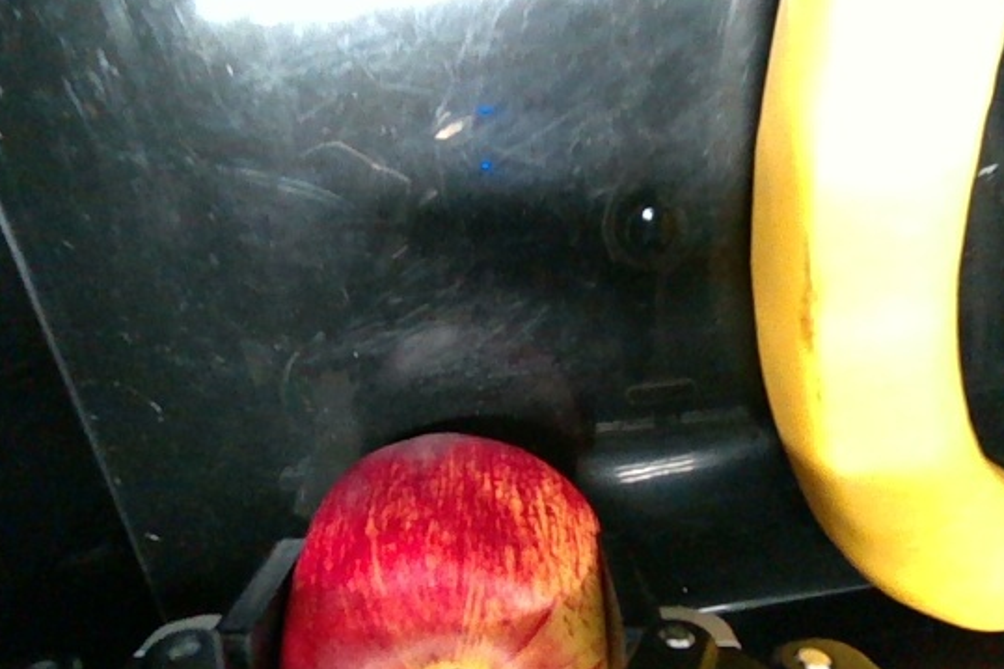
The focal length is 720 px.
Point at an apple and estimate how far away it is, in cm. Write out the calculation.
Pixel: (446, 610)
Opposite edges: (293, 585), (602, 585)
Span in pixels = 602 - 293 = 309 px
Real span ≈ 5.9 cm
Distance = focal length · real span / span in pixels = 720 · 5.9 / 309 = 13.7 cm
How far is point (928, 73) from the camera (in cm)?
12.8
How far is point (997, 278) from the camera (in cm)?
17.0
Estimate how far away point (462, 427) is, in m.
0.18
